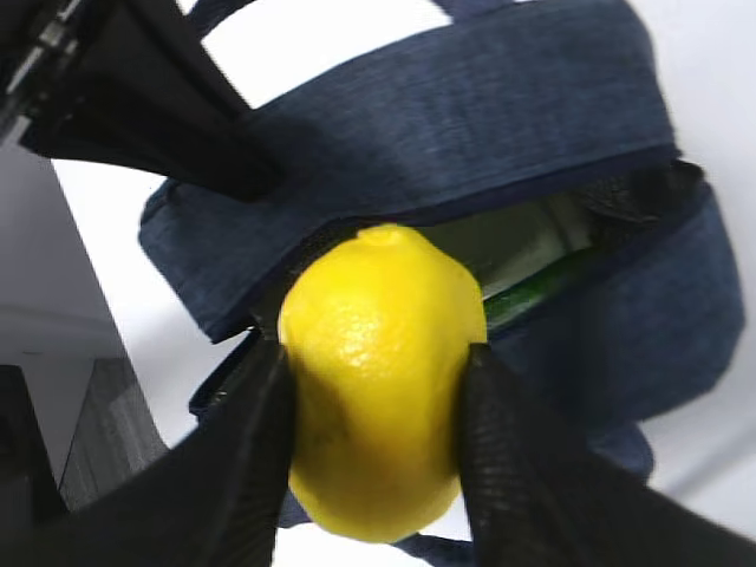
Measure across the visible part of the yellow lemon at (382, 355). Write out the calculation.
Real span ≈ 6.4 cm
Endpoints: (382, 225), (382, 542)
Span in pixels = 542 - 225 = 317 px
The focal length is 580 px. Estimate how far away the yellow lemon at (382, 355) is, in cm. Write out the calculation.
Distance from the camera = focal length × real span / span in pixels = 580 × 6.4 / 317 = 11.7 cm
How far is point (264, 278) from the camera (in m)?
0.205
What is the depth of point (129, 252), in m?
0.540
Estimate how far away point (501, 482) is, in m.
0.086
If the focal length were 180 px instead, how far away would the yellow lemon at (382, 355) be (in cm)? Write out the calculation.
Distance from the camera = focal length × real span / span in pixels = 180 × 6.4 / 317 = 3.6 cm
